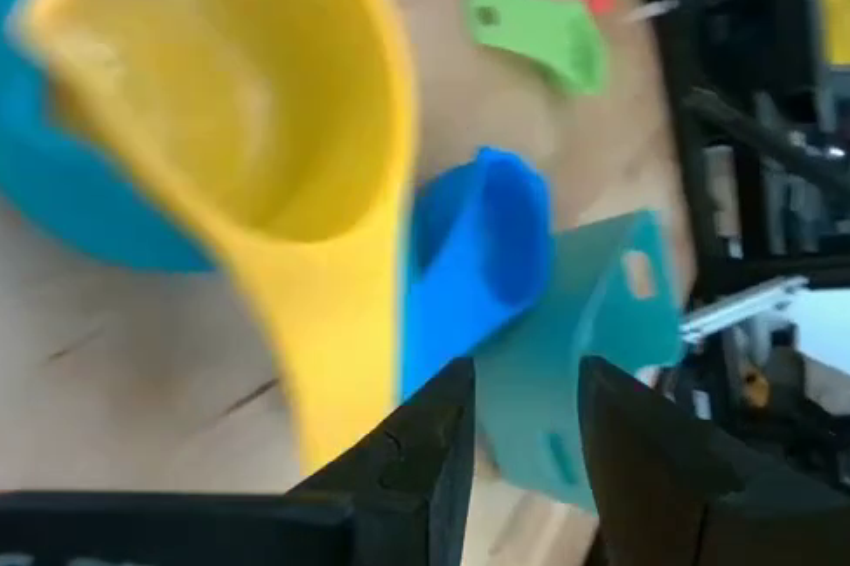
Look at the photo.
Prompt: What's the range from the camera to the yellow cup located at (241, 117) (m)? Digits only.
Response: 0.145

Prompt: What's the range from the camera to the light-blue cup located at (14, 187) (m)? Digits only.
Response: 0.111

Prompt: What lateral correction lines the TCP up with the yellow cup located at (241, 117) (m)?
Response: left 0.070

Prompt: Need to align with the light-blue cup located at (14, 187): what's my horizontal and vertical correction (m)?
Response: left 0.101 and up 0.035

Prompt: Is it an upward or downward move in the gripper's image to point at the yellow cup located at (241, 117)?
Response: up

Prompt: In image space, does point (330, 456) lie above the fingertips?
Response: no

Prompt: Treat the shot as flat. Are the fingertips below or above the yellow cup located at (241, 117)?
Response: below

